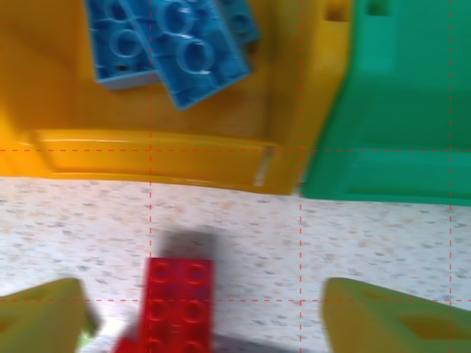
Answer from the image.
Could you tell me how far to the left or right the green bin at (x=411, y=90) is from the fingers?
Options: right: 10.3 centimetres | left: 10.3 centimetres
right: 10.3 centimetres
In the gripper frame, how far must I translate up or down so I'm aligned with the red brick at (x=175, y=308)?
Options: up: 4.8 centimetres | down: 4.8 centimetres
down: 4.8 centimetres
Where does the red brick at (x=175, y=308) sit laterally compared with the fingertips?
Left: 1.1 centimetres
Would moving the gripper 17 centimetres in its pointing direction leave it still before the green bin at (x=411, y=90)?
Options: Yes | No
No
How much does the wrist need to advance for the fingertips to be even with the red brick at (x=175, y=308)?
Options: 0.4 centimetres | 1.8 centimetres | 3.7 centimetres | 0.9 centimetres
3.7 centimetres
